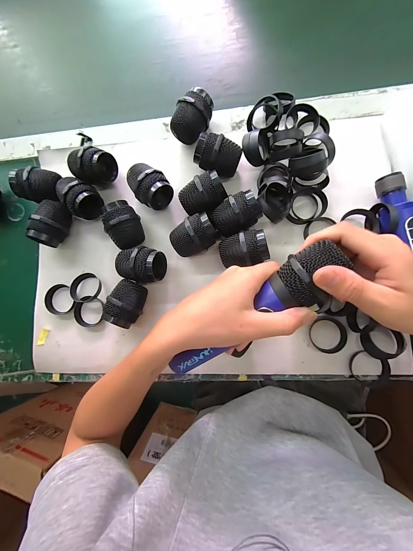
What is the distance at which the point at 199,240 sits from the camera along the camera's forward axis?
0.916 feet

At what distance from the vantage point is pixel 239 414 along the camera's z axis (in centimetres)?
33.2

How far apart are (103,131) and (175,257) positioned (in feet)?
0.777

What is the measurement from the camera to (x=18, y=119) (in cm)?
77.0

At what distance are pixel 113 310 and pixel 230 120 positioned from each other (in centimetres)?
31.6

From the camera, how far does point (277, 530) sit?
237 millimetres

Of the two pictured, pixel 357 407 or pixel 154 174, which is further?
pixel 357 407

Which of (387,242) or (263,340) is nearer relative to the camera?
(387,242)

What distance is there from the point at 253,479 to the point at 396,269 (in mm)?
303

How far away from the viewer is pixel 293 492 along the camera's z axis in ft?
0.854

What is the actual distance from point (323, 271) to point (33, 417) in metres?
0.878

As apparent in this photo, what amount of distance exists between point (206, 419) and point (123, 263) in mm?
239

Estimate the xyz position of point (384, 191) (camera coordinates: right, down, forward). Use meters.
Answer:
(0.220, -0.103, 0.275)

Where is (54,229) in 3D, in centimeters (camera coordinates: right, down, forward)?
(-20.8, -6.2, 31.2)

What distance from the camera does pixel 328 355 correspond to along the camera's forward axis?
286 millimetres

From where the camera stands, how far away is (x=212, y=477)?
0.271 m

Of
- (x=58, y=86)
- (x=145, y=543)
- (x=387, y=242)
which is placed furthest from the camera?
(x=58, y=86)

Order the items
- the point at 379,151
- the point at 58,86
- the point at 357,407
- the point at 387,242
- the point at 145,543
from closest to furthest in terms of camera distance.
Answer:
the point at 387,242
the point at 145,543
the point at 379,151
the point at 357,407
the point at 58,86

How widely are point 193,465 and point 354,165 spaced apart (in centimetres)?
43.8

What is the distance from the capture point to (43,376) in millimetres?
339

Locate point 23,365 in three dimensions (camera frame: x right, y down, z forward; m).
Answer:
(-0.280, 0.139, 0.347)

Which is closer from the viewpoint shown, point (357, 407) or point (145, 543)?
point (145, 543)

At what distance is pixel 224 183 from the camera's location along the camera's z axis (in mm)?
325
